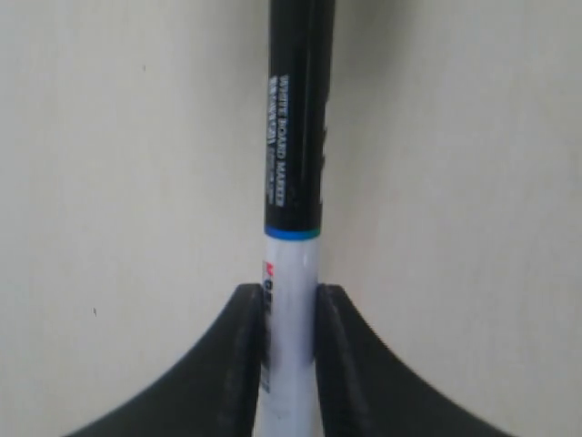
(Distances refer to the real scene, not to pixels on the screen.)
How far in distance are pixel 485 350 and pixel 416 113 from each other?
7.4 centimetres

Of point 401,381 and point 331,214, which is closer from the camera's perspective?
point 401,381

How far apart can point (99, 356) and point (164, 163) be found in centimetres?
10.2

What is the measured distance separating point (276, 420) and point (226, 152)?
8.6 cm

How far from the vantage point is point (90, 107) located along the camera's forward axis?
0.177 metres

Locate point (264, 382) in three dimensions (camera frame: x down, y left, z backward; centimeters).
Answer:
(4.5, 0.6, -11.1)

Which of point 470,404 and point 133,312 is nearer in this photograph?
point 470,404

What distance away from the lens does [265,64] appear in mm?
144

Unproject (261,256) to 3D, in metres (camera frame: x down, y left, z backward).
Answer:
(0.021, 0.010, -0.160)

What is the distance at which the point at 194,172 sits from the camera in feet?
0.539

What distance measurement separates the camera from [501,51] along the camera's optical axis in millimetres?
117

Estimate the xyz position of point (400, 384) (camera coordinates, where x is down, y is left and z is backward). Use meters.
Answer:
(0.030, -0.018, -0.073)

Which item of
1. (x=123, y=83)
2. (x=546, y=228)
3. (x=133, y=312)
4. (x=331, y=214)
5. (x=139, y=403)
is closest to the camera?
(x=139, y=403)

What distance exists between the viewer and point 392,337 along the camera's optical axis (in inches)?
5.75

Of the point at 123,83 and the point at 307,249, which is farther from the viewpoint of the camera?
the point at 123,83

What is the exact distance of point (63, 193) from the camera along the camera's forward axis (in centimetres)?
19.4

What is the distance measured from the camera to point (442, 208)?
131 millimetres

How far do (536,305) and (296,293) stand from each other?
0.072 meters

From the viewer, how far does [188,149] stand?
163 millimetres

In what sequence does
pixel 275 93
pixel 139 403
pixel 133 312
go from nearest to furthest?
pixel 139 403
pixel 275 93
pixel 133 312

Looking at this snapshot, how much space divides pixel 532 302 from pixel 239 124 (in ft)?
0.341

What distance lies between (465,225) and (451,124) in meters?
0.029

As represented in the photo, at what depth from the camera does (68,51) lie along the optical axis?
176 mm
